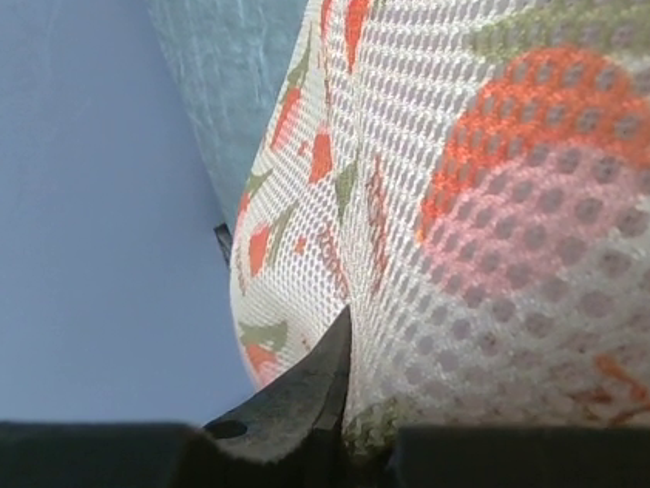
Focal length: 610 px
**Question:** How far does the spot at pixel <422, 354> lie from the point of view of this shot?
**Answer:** 81 mm

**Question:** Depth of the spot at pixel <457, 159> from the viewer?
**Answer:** 86 mm

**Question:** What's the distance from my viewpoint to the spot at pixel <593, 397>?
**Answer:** 65 mm

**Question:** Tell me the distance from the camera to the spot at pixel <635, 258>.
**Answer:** 61 mm

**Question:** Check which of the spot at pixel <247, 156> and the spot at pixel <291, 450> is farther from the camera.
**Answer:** the spot at pixel <247, 156>

